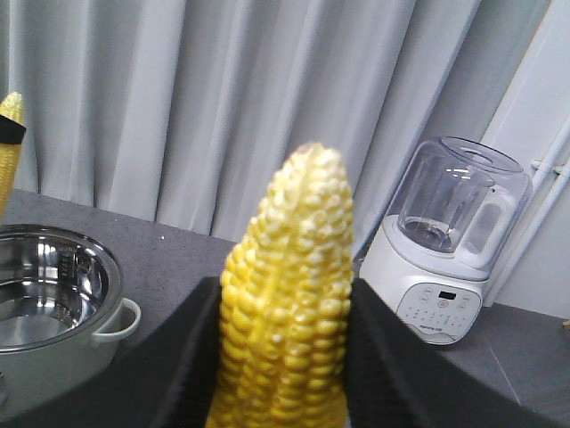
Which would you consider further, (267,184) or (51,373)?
(267,184)

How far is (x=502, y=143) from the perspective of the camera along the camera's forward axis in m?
0.88

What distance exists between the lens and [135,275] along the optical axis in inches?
31.85

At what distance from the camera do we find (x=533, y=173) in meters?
0.90

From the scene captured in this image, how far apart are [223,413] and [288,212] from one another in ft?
0.17

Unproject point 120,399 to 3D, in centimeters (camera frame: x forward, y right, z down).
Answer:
(6.6, -2.5, 3.0)

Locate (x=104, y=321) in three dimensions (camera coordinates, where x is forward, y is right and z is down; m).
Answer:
(0.546, -0.223, 0.150)

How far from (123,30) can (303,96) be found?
34.8cm

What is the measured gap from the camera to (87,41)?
2.594 ft

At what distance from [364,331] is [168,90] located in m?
0.81

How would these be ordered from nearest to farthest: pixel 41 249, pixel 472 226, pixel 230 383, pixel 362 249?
pixel 230 383, pixel 41 249, pixel 472 226, pixel 362 249

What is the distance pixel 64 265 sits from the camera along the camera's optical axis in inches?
25.53

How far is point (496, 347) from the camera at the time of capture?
88.7 cm

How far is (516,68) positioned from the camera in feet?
2.78

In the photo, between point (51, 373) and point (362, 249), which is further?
point (362, 249)

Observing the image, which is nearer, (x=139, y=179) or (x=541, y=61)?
(x=541, y=61)

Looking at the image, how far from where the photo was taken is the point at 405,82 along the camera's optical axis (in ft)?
2.78

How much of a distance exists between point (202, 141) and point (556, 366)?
0.84 metres

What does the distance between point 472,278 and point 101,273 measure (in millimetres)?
608

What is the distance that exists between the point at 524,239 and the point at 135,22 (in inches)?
35.19

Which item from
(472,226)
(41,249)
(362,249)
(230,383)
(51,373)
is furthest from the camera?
(362,249)

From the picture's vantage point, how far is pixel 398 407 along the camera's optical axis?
0.07 m

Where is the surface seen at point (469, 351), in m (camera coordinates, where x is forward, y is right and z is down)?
(0.856, 0.355, 0.293)
